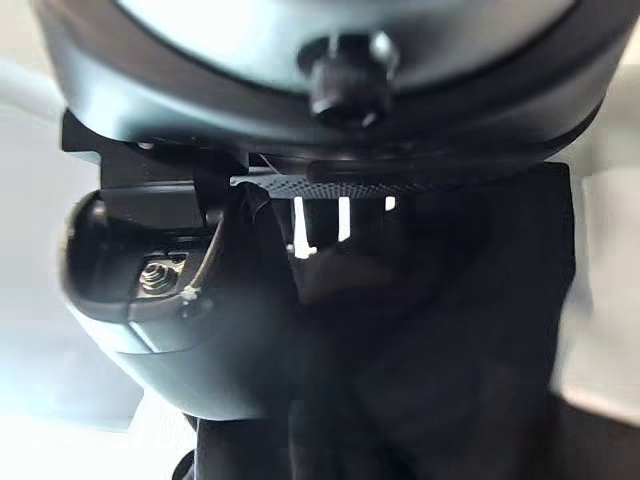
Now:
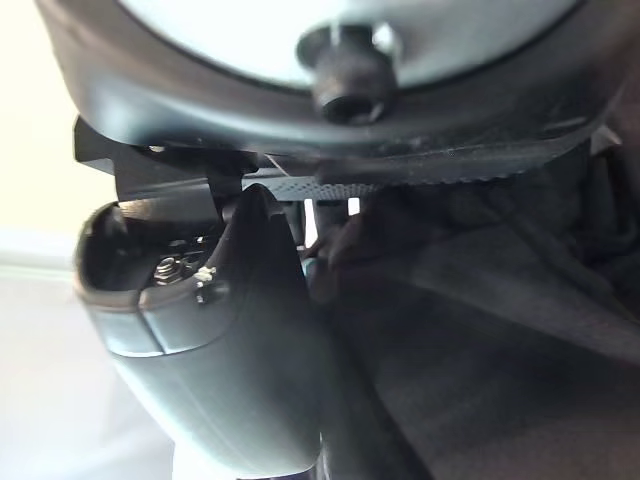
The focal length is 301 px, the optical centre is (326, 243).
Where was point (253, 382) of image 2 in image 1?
moved
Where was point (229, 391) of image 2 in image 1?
moved
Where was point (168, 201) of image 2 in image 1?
moved
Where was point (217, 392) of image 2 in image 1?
moved
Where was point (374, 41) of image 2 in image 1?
moved
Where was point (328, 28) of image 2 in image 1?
moved
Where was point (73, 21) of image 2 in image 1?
moved
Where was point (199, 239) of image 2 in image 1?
moved
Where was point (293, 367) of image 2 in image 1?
moved
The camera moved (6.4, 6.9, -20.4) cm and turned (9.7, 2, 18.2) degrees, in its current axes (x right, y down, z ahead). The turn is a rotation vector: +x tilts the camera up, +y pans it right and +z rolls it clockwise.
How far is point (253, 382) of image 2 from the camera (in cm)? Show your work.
Same point in image 1: it moved, so can't triangulate
Estimated depth ≈ 6.3 cm
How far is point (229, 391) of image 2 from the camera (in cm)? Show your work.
Same point in image 1: it moved, so can't triangulate
Estimated depth ≈ 6.1 cm
